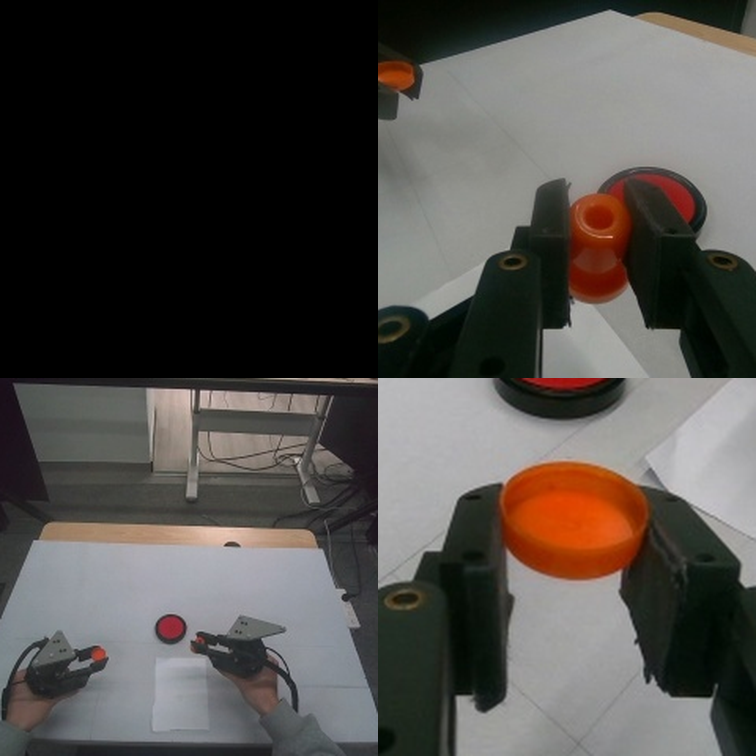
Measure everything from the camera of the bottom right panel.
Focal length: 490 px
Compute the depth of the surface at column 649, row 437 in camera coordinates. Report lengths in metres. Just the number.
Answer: 0.234
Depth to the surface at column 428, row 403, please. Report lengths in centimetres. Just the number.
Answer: 23.6
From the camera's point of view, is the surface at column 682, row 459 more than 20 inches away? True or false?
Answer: False.
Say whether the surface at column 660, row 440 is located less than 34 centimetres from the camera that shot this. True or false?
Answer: True.
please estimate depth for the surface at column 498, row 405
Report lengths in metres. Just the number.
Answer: 0.239
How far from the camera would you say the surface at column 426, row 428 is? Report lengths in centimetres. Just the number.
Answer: 22.7
